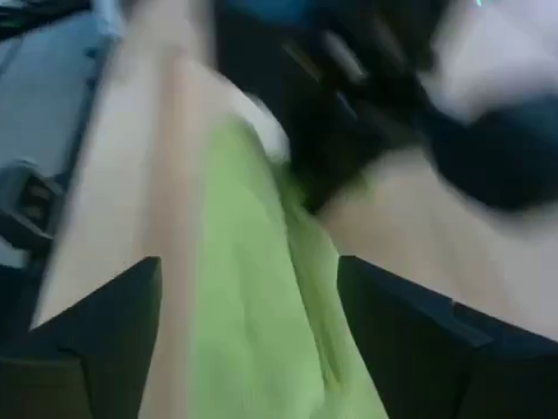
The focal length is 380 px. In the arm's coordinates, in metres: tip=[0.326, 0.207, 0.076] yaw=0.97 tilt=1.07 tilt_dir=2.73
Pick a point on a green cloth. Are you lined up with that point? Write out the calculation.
Green cloth: pixel (278, 366)
Going straight down, the gripper lands at: (305, 358)
Offset right in the image ≈ -0.013 m
Offset up in the image ≈ -0.003 m
Image right, in the arm's axes = (cos(yaw), sin(yaw)) = (cos(0.97), sin(0.97)) = (0.565, 0.825)
Image up, in the arm's axes = (-sin(yaw), cos(yaw)) = (-0.825, 0.565)
Move = offset right × image right + offset up × image up = -0.013 × (0.565, 0.825) + (-0.003) × (-0.825, 0.565) = (-0.005, -0.012) m
New position = tip + move = (0.326, 0.207) + (-0.005, -0.012) = (0.321, 0.195) m
Distance to move = √((-0.005)² + (-0.012)²) = 0.013 m
Lined up (within 0.02 m)? 0.013 < 0.02, so yes
